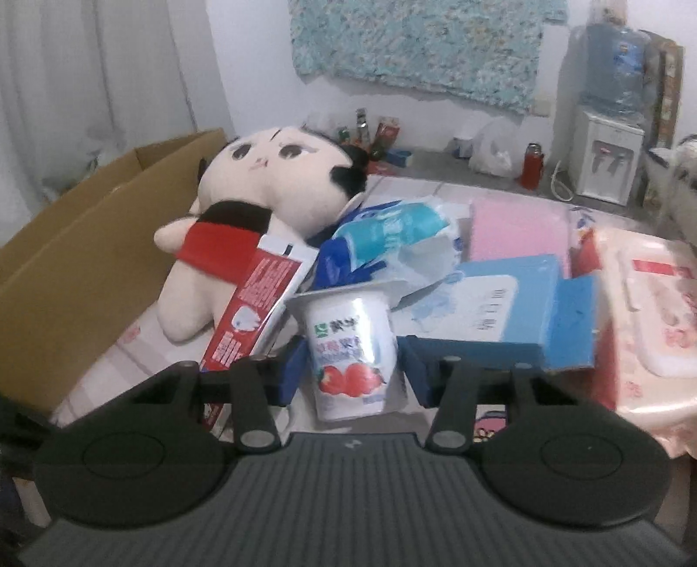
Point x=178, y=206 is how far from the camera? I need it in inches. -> 11.4 in
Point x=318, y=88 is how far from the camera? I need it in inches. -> 61.4 in
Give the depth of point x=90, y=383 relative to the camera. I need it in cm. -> 21.2 cm
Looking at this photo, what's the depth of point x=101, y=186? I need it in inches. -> 16.1 in
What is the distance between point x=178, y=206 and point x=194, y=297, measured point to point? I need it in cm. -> 11.7 cm
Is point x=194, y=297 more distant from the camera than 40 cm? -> no
